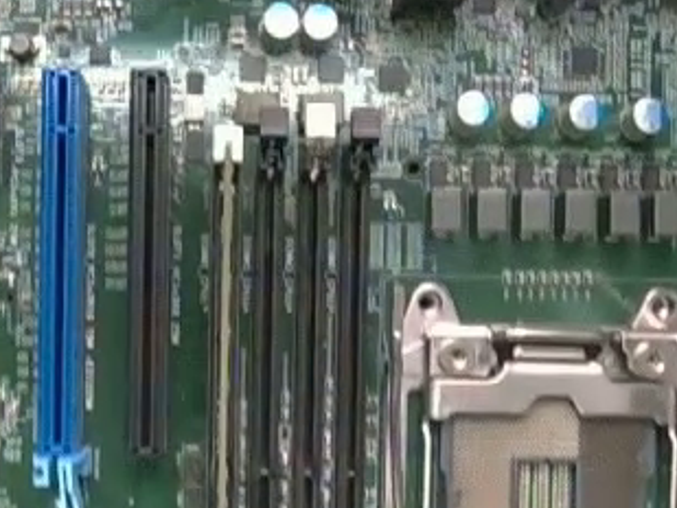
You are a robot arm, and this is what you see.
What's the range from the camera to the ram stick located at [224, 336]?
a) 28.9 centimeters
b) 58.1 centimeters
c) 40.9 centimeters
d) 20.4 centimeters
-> d) 20.4 centimeters
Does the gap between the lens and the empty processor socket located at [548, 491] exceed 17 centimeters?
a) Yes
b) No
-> a) Yes
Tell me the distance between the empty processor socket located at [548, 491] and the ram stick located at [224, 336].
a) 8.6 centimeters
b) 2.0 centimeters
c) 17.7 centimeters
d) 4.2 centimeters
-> a) 8.6 centimeters
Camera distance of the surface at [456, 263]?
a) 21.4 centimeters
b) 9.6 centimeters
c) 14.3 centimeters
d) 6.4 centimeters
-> a) 21.4 centimeters
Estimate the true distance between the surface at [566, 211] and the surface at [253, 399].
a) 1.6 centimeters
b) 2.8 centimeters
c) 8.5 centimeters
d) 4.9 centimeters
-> c) 8.5 centimeters
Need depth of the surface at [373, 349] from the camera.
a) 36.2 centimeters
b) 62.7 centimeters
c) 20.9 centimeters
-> c) 20.9 centimeters
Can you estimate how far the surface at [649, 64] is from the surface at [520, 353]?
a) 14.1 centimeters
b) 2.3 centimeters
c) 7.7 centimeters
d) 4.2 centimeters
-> c) 7.7 centimeters
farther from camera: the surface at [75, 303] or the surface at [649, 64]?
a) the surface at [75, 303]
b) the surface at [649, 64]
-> b) the surface at [649, 64]
